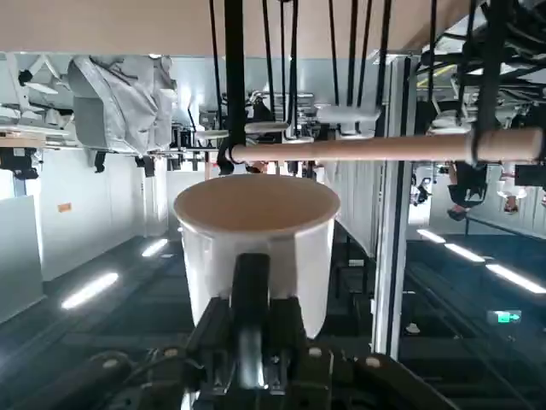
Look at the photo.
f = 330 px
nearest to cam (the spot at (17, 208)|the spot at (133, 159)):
the spot at (17, 208)
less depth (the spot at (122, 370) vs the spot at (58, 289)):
the spot at (122, 370)
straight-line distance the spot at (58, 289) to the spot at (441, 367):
21 ft
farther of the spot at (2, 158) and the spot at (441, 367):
the spot at (441, 367)
